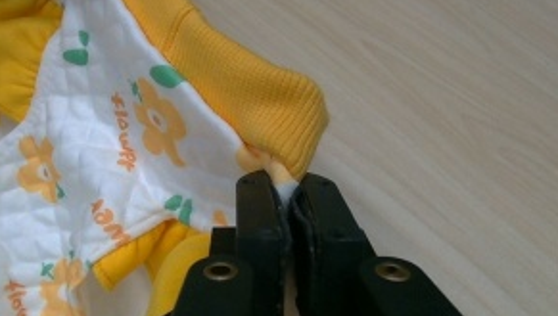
(1) depth from camera for point (68, 315)
A. 165 millimetres
B. 323 millimetres
Solution: A
(2) Determine whether point (160, 39) or point (468, 73) is closer to the camera.
A. point (160, 39)
B. point (468, 73)
Solution: A
(3) How far does point (156, 33) lie from the point of view of this shot?
A. 28 millimetres
B. 60 millimetres
C. 130 millimetres
Solution: C
(4) Which one is closer up, point (453, 71) or point (325, 200)?
A. point (453, 71)
B. point (325, 200)
Solution: B
(5) How far does point (378, 146) lie from the point of view of this shot?
A. 225 millimetres
B. 438 millimetres
Solution: A
(6) Distance of point (378, 146) relative to point (68, 315)?
A. 89 millimetres
B. 47 millimetres
C. 321 millimetres
D. 169 millimetres
Solution: D
